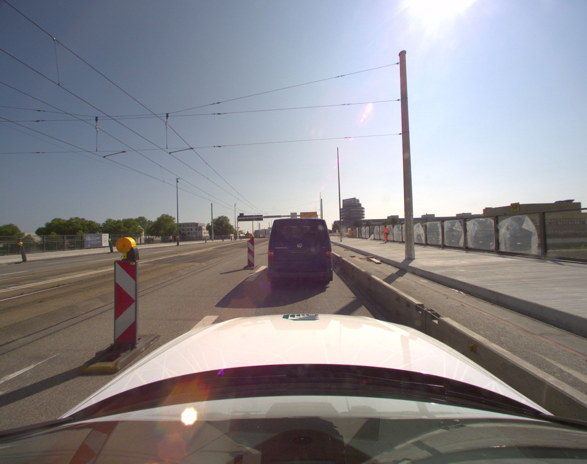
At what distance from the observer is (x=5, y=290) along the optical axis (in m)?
5.56

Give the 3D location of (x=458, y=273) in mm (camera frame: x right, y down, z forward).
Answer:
(4978, 1292, 6780)

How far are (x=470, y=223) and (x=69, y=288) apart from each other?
17130 mm

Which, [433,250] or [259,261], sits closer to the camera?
[259,261]

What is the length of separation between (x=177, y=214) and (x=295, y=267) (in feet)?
140

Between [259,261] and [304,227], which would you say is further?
[259,261]

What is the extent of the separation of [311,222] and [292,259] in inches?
43.7

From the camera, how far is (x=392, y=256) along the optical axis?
1135cm

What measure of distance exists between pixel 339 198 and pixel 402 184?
59.6 ft

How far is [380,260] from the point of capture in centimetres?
1155

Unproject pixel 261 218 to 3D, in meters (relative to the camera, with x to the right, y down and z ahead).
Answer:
(-13.07, -4.34, 78.69)

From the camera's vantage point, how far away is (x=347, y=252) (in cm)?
1547

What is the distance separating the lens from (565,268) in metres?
6.58

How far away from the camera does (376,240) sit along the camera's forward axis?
25.8m

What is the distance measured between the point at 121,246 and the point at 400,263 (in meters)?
40.0

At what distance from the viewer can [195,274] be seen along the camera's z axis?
26.3ft

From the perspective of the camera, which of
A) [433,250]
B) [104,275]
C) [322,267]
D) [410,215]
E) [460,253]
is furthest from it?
[433,250]

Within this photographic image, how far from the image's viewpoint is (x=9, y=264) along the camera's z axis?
47.8 ft

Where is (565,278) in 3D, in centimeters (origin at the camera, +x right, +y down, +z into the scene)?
(671, 118, 550)

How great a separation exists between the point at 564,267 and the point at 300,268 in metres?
8.16

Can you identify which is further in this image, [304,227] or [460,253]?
[460,253]

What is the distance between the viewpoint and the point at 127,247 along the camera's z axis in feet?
107

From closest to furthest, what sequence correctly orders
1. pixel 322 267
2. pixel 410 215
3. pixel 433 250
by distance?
pixel 322 267 → pixel 410 215 → pixel 433 250
